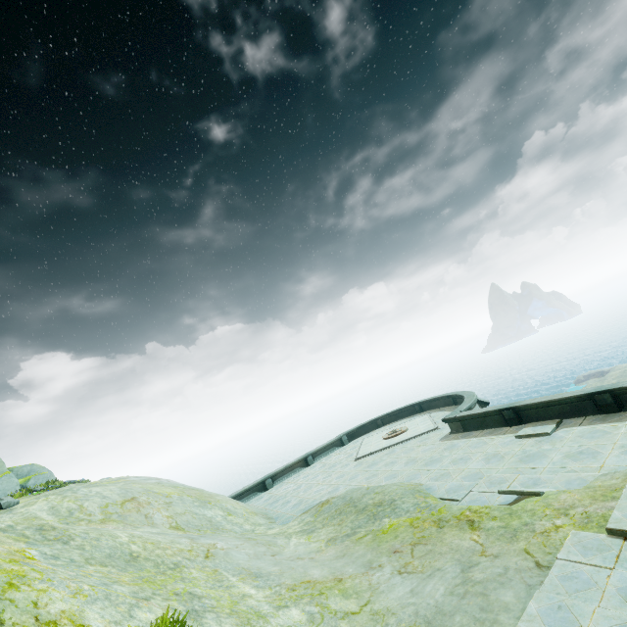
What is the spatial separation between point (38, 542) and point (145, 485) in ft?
35.1

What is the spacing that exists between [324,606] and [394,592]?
1.42 meters

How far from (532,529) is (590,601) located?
7.18ft

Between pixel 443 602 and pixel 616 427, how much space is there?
9.22 metres

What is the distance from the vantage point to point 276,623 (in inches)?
229

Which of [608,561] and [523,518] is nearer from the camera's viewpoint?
[608,561]

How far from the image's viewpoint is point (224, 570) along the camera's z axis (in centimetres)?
773

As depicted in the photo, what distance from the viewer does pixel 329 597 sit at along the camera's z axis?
21.4 feet

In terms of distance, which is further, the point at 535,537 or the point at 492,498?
the point at 492,498

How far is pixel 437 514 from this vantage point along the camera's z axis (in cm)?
862

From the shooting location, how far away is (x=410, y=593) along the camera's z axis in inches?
240

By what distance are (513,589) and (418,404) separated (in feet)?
74.3

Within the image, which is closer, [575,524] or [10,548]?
[10,548]

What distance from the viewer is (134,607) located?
202 inches

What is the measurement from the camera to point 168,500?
1405 centimetres

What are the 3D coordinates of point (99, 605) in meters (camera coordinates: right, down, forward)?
(-3.32, 4.54, 4.87)

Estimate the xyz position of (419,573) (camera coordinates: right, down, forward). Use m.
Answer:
(2.22, 5.44, 6.56)

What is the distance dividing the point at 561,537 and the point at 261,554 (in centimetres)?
736

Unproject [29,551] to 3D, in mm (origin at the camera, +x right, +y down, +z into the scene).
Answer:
(-5167, 4328, 5711)

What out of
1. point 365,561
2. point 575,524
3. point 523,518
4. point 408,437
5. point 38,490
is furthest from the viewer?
point 408,437

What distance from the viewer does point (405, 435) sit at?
68.6 feet

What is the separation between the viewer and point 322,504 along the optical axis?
45.9ft

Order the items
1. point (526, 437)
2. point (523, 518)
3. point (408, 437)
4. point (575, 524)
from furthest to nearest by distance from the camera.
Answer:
point (408, 437), point (526, 437), point (523, 518), point (575, 524)
